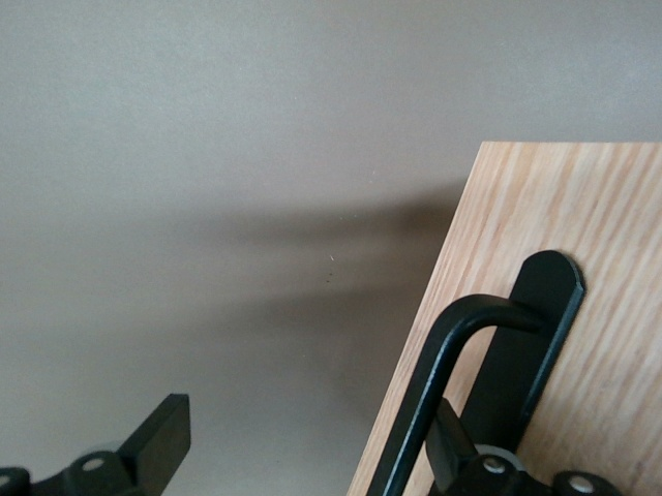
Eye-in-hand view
the handle bar at (424, 404) offset left or right (centimeters; use signs: + is right) ... 4
the handle bar at (424, 404) range from camera (centimeters) ... 13
